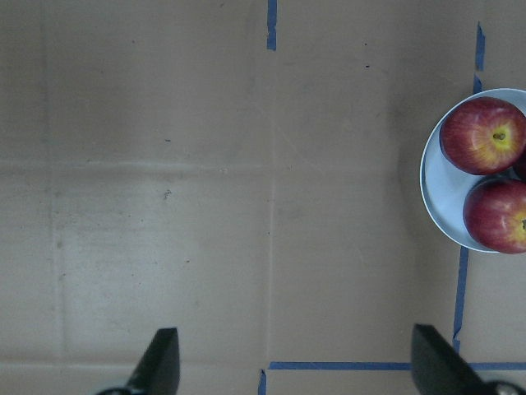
**Question:** sideways + vertical offset from gripper axis to the apple @ <482, 135>
a) left: 19.9 centimeters; up: 9.9 centimeters b) left: 19.9 centimeters; down: 9.9 centimeters c) right: 19.9 centimeters; down: 9.9 centimeters d) right: 19.9 centimeters; up: 9.9 centimeters
**Answer:** d

**Question:** What's the forward offset of the apple @ <482, 135> from the fingertips along the tool axis?
a) 10.3 centimeters b) 21.8 centimeters c) 96.7 centimeters d) 45.9 centimeters
**Answer:** b

